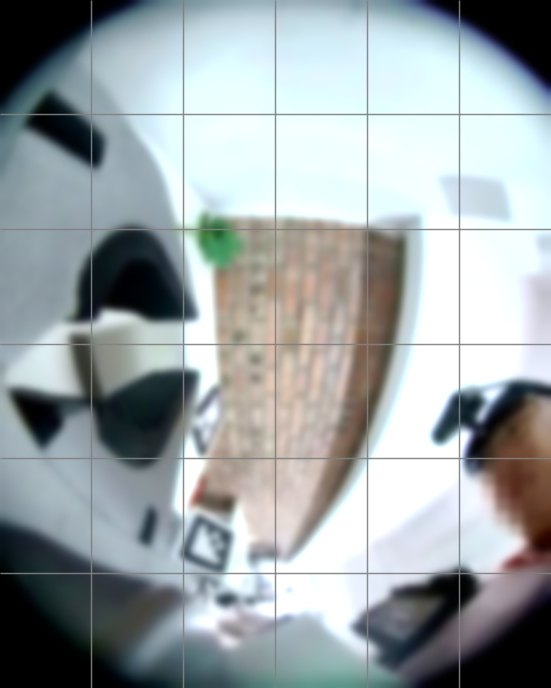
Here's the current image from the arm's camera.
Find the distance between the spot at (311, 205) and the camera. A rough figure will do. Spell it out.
forty centimetres
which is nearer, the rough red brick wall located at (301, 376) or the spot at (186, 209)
the spot at (186, 209)
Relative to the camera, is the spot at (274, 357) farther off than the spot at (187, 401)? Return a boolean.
true
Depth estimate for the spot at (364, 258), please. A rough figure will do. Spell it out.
fifty centimetres
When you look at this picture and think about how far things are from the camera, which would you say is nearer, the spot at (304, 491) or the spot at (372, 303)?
the spot at (372, 303)
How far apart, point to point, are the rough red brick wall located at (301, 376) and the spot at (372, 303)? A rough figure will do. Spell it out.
thirty-nine centimetres
